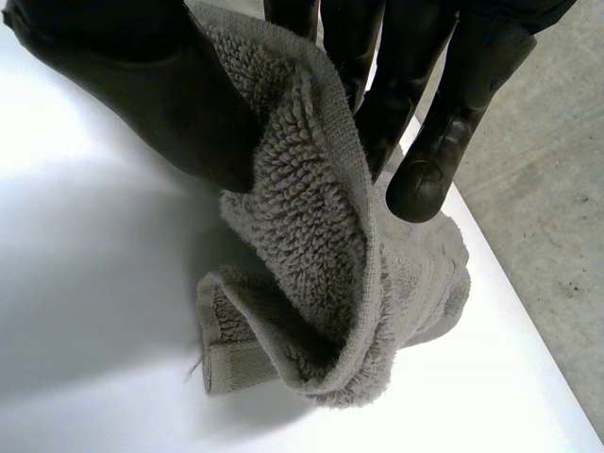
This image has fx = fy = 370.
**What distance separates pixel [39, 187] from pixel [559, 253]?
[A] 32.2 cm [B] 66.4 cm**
[B] 66.4 cm

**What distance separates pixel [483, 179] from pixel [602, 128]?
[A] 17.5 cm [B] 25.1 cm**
[A] 17.5 cm

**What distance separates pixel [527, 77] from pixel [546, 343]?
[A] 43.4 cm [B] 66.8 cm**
[A] 43.4 cm

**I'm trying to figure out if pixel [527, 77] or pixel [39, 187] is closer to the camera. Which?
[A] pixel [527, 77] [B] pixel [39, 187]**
[B] pixel [39, 187]

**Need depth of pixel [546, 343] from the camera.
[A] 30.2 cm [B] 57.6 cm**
[B] 57.6 cm

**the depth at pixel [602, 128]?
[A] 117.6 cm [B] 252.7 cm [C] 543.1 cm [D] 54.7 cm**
[D] 54.7 cm

